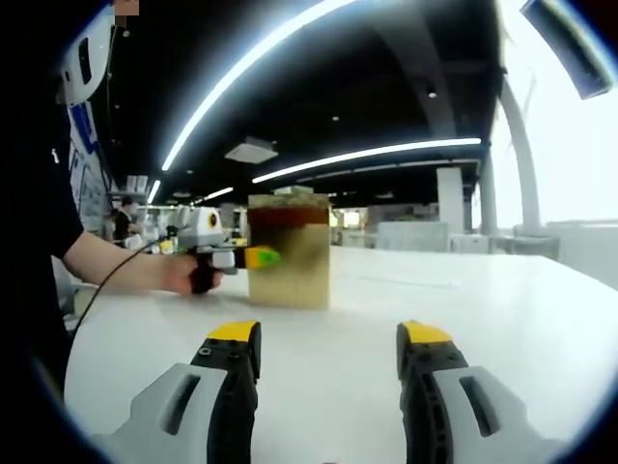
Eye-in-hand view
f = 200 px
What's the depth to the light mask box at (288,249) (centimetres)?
About 29.6 centimetres

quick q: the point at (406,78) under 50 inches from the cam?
No

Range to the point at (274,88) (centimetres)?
About 224.4 centimetres

